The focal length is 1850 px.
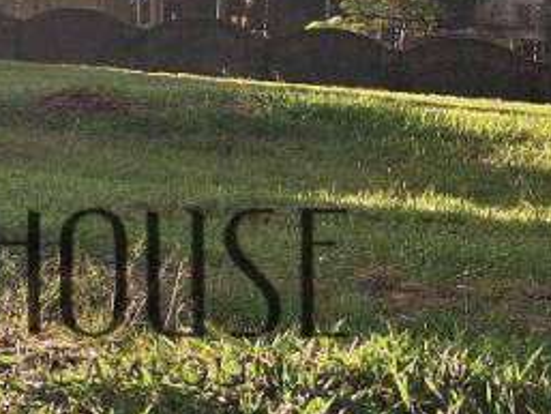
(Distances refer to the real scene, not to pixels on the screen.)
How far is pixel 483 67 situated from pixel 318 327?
18584 millimetres

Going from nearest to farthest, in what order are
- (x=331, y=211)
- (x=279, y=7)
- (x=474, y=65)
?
(x=331, y=211) → (x=474, y=65) → (x=279, y=7)

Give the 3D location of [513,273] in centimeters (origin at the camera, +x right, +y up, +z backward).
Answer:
(113, -32, -899)

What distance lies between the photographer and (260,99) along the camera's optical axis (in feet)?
57.3

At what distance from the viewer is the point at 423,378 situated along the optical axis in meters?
6.74

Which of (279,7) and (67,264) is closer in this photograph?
(67,264)

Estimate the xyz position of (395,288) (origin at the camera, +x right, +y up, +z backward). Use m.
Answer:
(0.54, -0.37, -8.48)

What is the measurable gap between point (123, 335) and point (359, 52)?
1898 centimetres

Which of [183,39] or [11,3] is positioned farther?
[11,3]

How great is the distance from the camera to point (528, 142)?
15.9m

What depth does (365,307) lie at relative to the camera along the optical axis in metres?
7.89

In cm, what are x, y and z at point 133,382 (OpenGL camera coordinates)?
(-51, -64, -672)

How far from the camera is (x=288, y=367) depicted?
6.82m

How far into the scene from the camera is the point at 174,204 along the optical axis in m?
11.0

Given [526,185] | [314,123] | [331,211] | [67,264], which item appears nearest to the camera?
[67,264]

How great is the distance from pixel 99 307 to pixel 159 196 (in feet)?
12.0

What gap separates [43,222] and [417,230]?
2204mm

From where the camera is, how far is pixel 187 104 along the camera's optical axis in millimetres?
16986

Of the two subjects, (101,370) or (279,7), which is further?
(279,7)

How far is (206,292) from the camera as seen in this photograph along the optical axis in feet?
26.5

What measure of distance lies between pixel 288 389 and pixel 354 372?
0.27 m

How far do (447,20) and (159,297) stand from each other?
2021 inches

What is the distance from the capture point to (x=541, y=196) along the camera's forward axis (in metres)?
13.3
